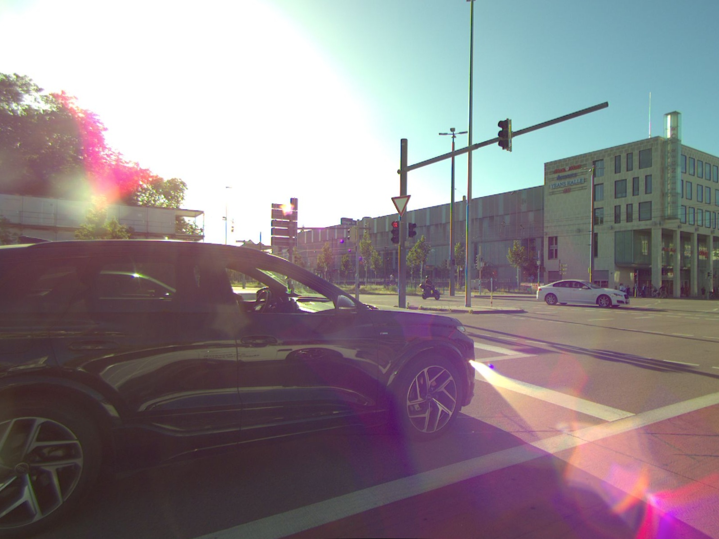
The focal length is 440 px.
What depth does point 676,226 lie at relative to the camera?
61.2 meters

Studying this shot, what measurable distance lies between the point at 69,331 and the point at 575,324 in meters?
12.8

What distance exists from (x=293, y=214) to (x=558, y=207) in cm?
5250

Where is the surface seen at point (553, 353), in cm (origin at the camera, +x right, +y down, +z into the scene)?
(357, 149, 795)

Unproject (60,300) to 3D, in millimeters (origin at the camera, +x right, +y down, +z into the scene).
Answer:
(-1744, 176, 2680)

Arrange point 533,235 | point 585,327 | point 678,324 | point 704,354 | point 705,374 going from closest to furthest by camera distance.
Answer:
point 705,374 < point 704,354 < point 585,327 < point 678,324 < point 533,235

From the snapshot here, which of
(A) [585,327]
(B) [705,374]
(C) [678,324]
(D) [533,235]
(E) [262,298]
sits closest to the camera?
(E) [262,298]

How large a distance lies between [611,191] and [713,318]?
2158 inches

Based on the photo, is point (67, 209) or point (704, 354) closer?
point (704, 354)

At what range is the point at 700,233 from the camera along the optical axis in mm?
68310

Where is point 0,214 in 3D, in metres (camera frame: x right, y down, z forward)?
(-31.20, -4.60, 40.13)

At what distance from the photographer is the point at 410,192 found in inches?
633

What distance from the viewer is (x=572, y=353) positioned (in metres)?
8.03

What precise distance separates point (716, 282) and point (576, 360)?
81.1m

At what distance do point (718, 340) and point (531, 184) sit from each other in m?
70.1

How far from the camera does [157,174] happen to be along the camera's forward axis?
65229 millimetres

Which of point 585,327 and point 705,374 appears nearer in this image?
point 705,374

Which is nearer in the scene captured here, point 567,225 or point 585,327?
point 585,327

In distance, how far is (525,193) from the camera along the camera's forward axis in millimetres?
75754

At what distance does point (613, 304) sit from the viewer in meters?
22.1

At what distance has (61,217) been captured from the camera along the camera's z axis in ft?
139

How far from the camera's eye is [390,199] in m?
16.2

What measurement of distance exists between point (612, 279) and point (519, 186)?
2257 cm
